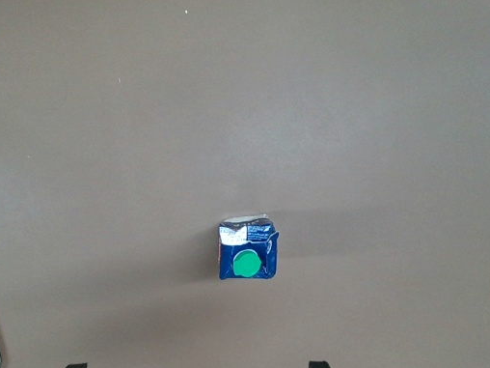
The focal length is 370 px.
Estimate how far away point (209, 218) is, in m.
0.644
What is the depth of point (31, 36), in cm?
61.6
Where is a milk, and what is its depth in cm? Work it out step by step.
Position in the image: (247, 252)
Edge pixels: (219, 246), (276, 246)
Apparent span = 276 − 219 = 57 px
True span ≈ 7.1 cm
Distance = focal length × true span / apparent span = 370 × 7.1 / 57 = 46.1 cm
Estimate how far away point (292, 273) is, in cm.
65.1
